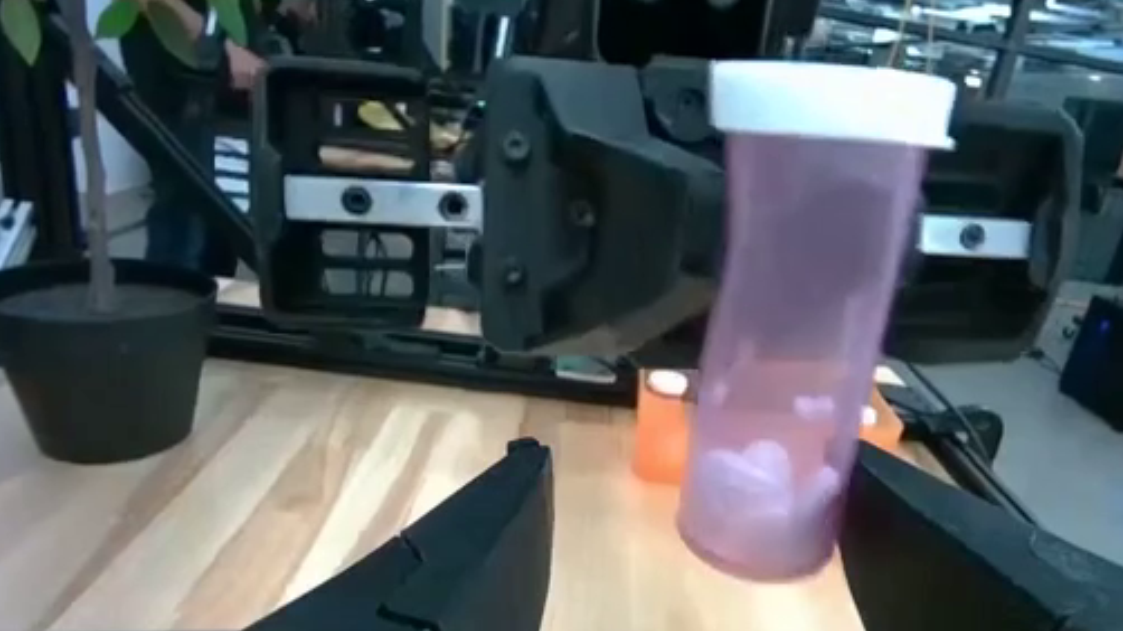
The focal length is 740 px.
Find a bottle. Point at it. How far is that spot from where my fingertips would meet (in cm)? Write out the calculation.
Where the fingertips would meet: pixel (712, 478), depth ≈ 10.9 cm
Bottle: pixel (797, 383), depth ≈ 8.7 cm
Ahead = object depth - fingertip depth = 8.7 - 10.9 = -2.2 cm
Right of the fingertips ≈ 0.8 cm
Down from the fingertips ≈ -1.5 cm
Straight-line distance = √(ahead² + right² + down²) = √((-2.2)² + 0.8² + (-1.5)²) = 2.8 cm
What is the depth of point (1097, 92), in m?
4.522
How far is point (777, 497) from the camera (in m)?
0.091
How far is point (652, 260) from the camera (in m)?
0.101
